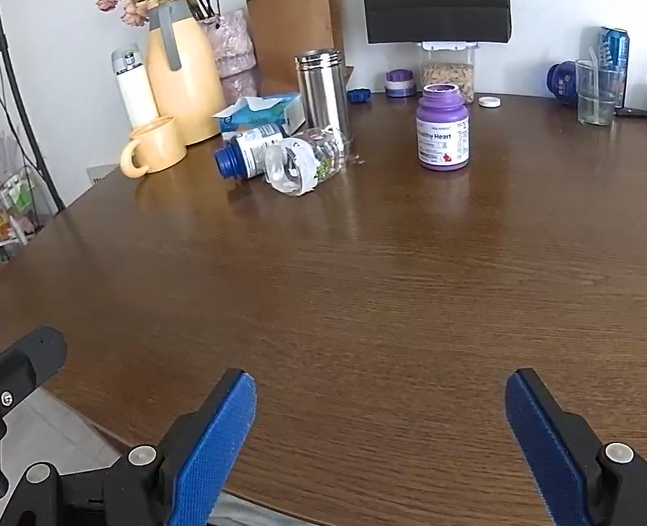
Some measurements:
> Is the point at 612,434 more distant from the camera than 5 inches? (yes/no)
Yes
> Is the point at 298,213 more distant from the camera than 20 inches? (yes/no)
No
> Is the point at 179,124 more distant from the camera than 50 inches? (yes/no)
No
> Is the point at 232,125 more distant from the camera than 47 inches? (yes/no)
No
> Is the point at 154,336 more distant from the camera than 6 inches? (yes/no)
Yes
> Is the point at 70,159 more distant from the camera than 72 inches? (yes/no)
No
